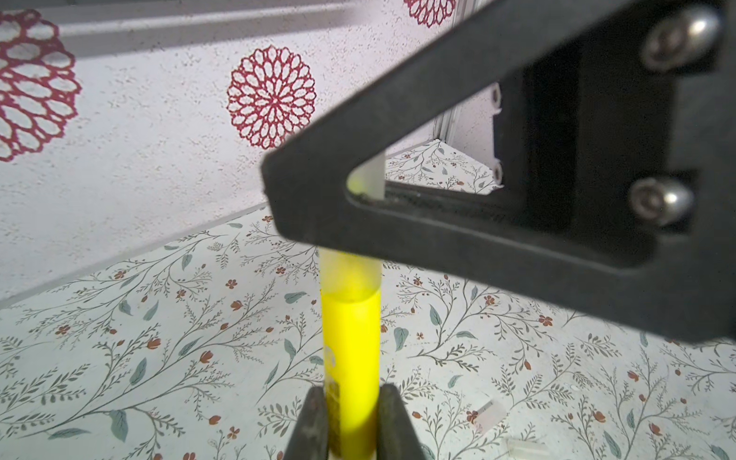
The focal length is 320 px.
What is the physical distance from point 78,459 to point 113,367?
0.091 meters

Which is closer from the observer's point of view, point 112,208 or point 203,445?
point 203,445

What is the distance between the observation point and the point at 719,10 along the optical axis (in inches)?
1.67

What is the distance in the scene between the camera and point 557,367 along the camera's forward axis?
40.8 centimetres

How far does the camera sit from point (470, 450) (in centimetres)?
33.9

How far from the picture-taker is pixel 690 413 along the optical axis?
0.380m

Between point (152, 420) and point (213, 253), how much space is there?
236 millimetres

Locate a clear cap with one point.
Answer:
(350, 275)

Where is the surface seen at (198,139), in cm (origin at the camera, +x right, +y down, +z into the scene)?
(-28.4, -14.1, 51.5)

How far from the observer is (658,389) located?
1.306 ft

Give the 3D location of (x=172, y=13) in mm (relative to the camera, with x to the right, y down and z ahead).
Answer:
(-263, -273, 410)

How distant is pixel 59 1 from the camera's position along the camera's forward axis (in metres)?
0.272

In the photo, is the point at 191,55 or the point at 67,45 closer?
the point at 67,45

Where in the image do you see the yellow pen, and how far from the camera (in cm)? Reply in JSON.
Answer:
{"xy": [351, 344], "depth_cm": 7.7}

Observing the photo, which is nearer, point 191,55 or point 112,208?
point 191,55

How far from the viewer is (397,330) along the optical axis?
0.432m

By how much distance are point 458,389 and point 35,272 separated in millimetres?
625

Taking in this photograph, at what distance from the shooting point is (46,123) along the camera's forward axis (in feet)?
1.271

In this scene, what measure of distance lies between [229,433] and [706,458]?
1.639ft
